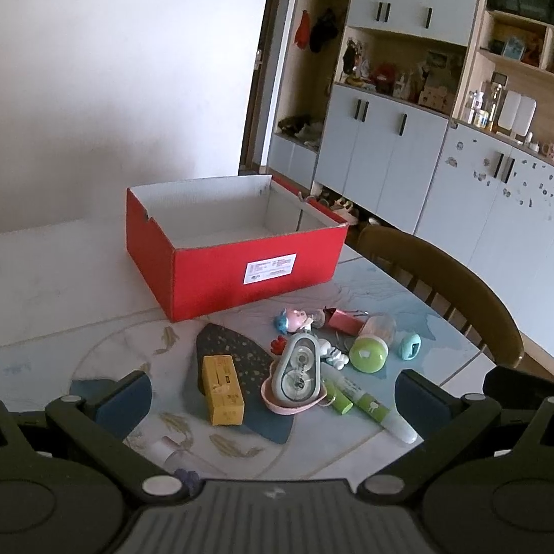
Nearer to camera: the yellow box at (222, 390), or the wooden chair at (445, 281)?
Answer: the yellow box
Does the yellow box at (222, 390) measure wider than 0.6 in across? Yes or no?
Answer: yes
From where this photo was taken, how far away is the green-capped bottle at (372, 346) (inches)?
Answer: 17.3 in
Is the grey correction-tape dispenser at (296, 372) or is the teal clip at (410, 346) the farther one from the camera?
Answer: the teal clip
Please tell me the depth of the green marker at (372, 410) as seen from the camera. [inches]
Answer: 15.5 in
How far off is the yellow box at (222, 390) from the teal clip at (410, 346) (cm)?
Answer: 25.9 cm
